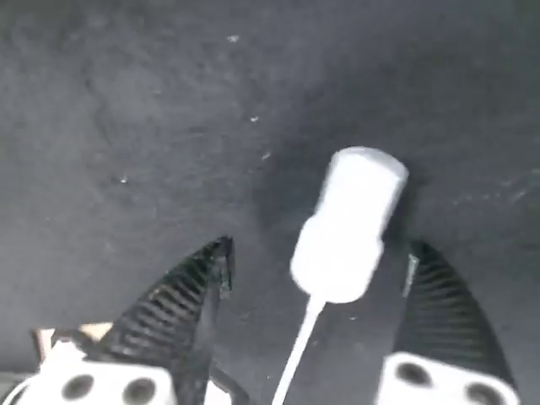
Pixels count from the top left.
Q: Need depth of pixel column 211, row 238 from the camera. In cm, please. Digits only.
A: 13.5
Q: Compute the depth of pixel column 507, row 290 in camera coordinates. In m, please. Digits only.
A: 0.124
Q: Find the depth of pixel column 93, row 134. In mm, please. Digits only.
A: 118
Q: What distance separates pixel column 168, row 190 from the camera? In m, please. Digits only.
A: 0.126
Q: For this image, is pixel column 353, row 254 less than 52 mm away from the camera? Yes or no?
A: no
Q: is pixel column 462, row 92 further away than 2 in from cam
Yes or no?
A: yes
